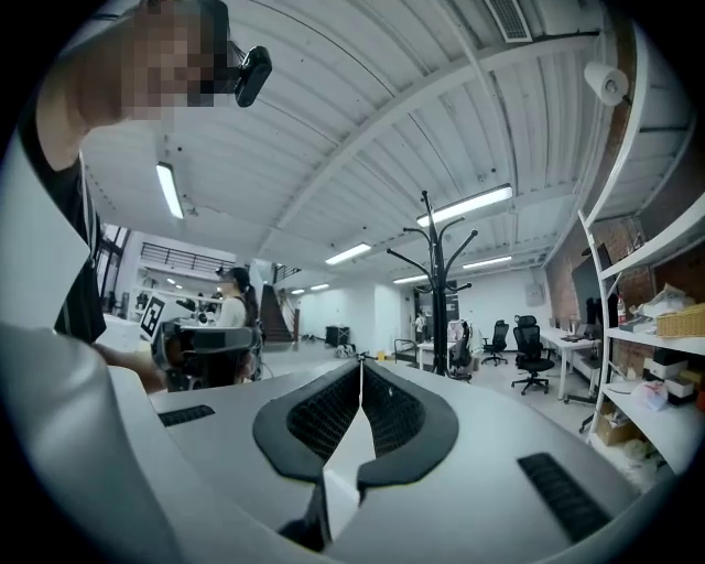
Input: what depth is the surface at <342, 129> at
Use a full sentence.
Output: From the viewpoint of this photo, the surface at <342, 129> is 1.24 meters away.
Input: Straight-line distance, the rack @ <437, 290> to the surface at <219, 234>? Use a full sentence.
Output: The estimated distance from the surface at <219, 234> to the rack @ <437, 290> is 4.41 meters.
Input: Estimate the distance from the camera to the surface at <498, 210>. Use a full sentence.
Output: The distance between the lens and the surface at <498, 210> is 1.91 meters.
Input: I wonder if the rack @ <437, 290> is further away from the camera than the surface at <264, 143>.
Output: No.
